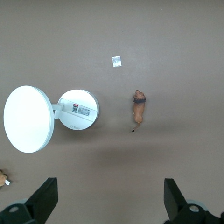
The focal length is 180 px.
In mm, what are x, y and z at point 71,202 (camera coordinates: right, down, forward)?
(-132, 296, 595)

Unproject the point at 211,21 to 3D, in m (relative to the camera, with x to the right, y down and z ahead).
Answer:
(0.285, -0.259, 0.498)

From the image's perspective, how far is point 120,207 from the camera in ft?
1.922

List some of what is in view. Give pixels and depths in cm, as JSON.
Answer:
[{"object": "small white scrap", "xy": [117, 61], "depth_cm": 53.0}, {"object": "lion statue", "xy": [138, 108], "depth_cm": 48.4}]

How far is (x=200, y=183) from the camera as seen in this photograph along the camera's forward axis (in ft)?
1.828

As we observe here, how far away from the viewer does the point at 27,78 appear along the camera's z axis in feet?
1.821

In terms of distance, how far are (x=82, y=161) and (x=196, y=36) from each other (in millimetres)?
508

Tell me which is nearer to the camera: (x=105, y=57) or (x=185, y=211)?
(x=185, y=211)

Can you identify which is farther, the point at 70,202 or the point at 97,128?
the point at 70,202

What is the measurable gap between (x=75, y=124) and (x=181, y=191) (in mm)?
399

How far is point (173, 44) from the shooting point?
51.4cm

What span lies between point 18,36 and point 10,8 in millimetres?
77

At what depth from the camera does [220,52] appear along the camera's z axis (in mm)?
506

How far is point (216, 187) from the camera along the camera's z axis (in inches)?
21.86

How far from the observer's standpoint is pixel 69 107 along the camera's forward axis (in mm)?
529

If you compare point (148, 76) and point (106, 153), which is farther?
point (106, 153)

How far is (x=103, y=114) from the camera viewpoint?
55.3 centimetres

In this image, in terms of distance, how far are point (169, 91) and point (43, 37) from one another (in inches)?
15.73
